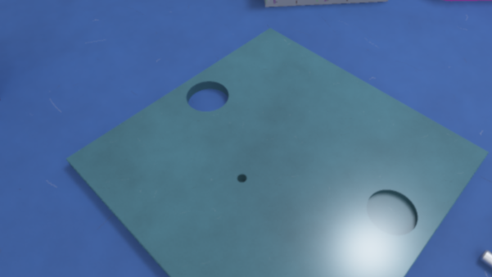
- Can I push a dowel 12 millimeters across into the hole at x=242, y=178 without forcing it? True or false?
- False.
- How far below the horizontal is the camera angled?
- Around 52°.
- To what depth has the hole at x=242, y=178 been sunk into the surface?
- Around 6 millimeters.
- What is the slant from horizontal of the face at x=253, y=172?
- Around 0°.
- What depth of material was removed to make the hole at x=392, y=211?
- Around 4 millimeters.
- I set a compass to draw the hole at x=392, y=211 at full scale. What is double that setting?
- Around 33 millimeters.
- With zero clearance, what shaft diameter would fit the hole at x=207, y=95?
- Around 35 millimeters.
